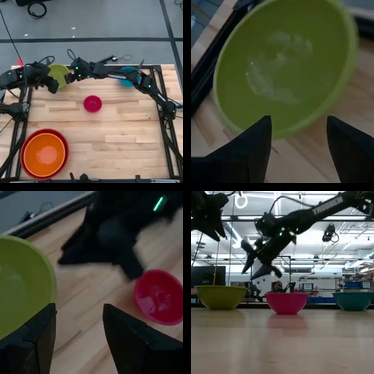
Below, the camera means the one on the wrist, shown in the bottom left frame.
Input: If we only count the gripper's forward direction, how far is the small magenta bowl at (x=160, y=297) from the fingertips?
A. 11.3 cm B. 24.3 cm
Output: B
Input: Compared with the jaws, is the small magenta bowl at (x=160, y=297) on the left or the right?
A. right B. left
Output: A
